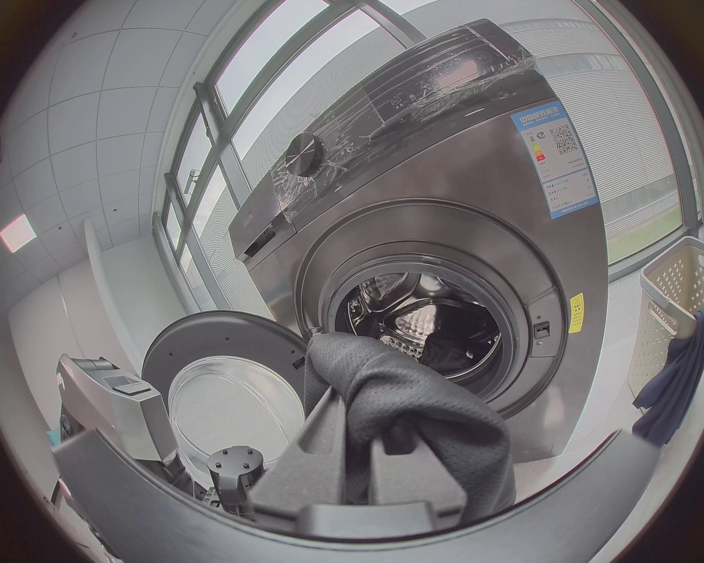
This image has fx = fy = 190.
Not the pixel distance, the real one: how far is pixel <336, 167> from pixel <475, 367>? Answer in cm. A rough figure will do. 41 cm
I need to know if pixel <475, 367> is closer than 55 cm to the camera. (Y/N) Y
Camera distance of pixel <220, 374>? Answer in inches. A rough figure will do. 12 in
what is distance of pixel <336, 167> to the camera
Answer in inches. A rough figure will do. 8 in
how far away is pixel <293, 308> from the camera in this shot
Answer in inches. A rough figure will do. 15 in
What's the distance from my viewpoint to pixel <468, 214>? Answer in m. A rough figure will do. 0.18 m
